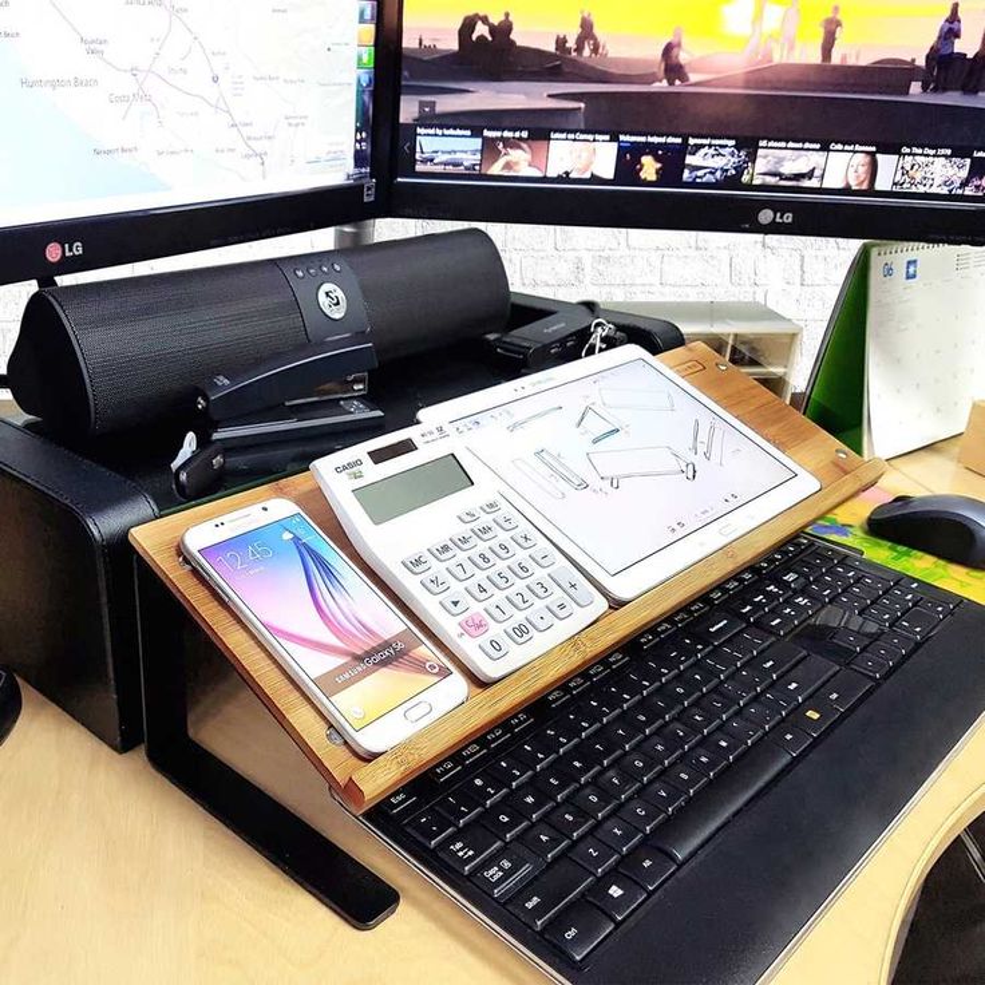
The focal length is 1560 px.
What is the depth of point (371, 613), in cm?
73.7
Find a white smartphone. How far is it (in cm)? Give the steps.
Location: (325, 622)
Edges: (216, 518), (427, 724)
Size in the image = sqrt((427 - 216)**2 + (724 - 518)**2) = 295 px
Actual size ~ 13.7 cm
Depth = focal length * actual size / size in the image = 1560 * 13.7 / 295 = 72.4 cm
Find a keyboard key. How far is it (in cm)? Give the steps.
Location: (719, 802)
Edges: (661, 850), (780, 748)
Size in the image = sqrt((780 - 661)**2 + (850 - 748)**2) = 157 px
Actual size ~ 7.4 cm
Depth = focal length * actual size / size in the image = 1560 * 7.4 / 157 = 73.5 cm
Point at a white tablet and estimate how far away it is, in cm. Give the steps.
Location: (627, 466)
Edges: (426, 410), (803, 498)
Size in the image = sqrt((803 - 426)**2 + (498 - 410)**2) = 387 px
Actual size ~ 21.8 cm
Depth = focal length * actual size / size in the image = 1560 * 21.8 / 387 = 87.9 cm
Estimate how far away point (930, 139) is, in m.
1.054
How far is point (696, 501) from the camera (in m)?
0.876
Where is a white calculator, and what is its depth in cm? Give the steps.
Location: (457, 548)
Edges: (347, 449), (561, 641)
Size in the image = sqrt((561 - 347)**2 + (641 - 449)**2) = 288 px
Actual size ~ 14.3 cm
Depth = focal length * actual size / size in the image = 1560 * 14.3 / 288 = 77.5 cm
